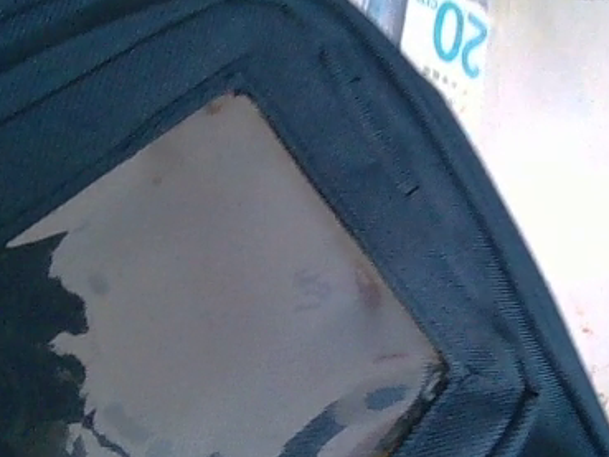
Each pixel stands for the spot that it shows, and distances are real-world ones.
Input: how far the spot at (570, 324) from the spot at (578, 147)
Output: 3.4 inches.
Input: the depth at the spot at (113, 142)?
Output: 4.7 inches.
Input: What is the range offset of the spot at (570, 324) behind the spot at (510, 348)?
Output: 6.4 inches.
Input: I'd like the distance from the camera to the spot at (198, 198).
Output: 5.0 inches.
